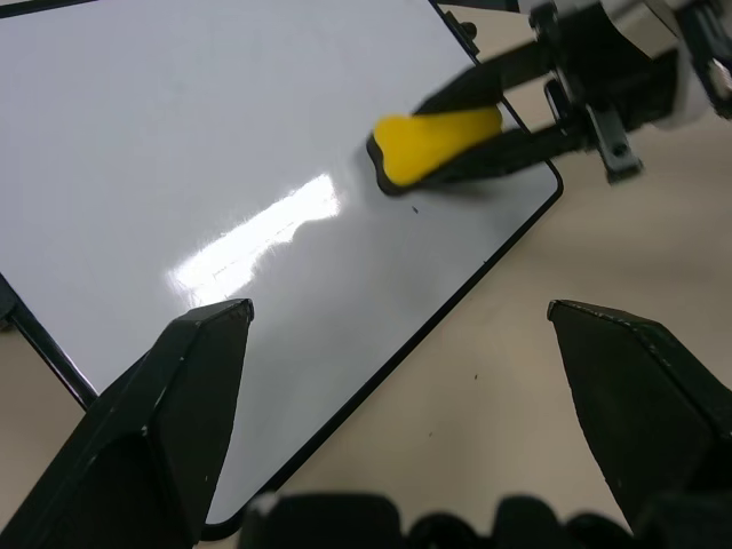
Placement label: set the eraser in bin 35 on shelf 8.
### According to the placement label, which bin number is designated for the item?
Bin 35

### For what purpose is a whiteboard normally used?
Writing and drawing with erasable markers

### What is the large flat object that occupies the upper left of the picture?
A whiteboard

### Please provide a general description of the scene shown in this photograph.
A white board with a black border lies on a beige surface, with a bright reflection of light upon it. Near the top right, another gripper holds a yellow and black object against the board. The dark jaws of the camera's own gripper are visible at the lower left and lower right.

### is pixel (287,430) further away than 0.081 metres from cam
yes

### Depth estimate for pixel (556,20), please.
0.179 metres

